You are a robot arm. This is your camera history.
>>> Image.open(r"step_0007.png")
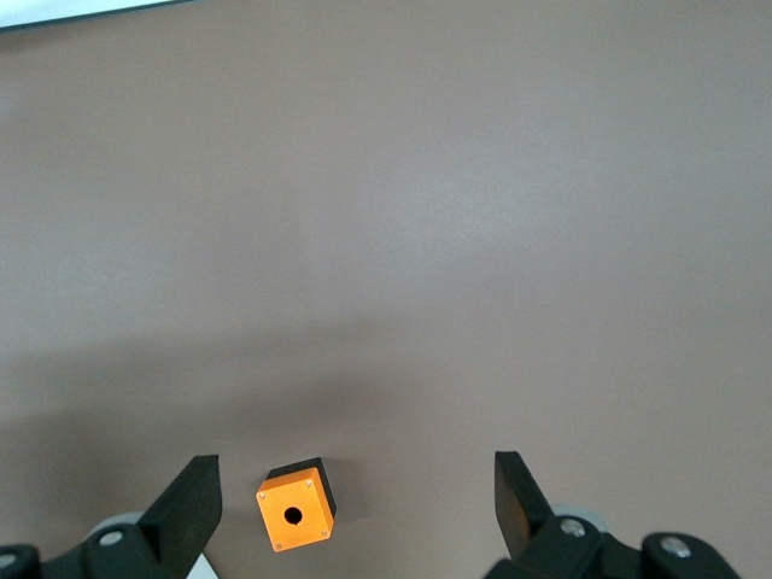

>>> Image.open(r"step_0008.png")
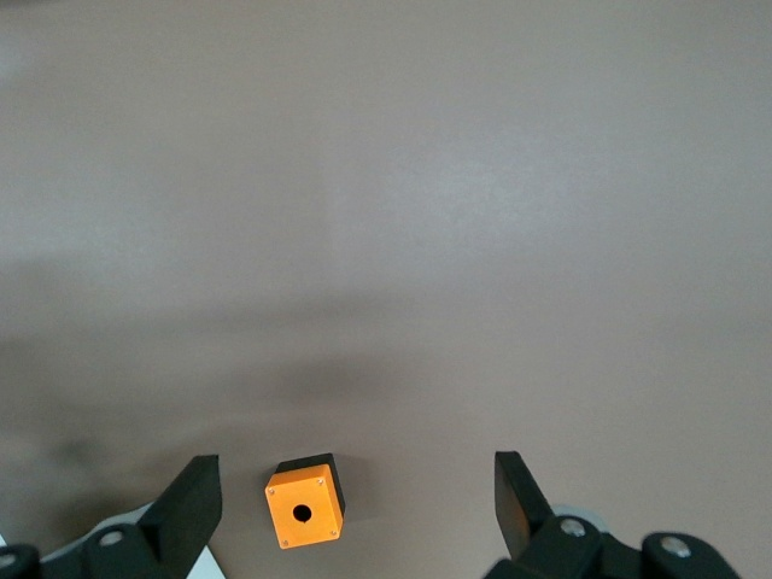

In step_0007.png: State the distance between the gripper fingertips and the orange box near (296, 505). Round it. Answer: 44cm
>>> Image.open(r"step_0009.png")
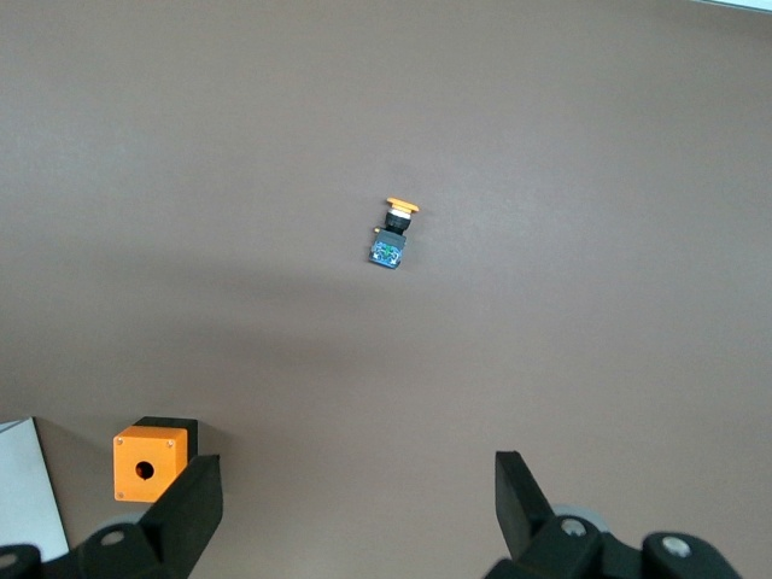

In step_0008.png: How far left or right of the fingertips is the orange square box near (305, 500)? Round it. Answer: 8cm left
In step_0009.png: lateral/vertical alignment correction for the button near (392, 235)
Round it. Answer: 2cm right and 8cm up
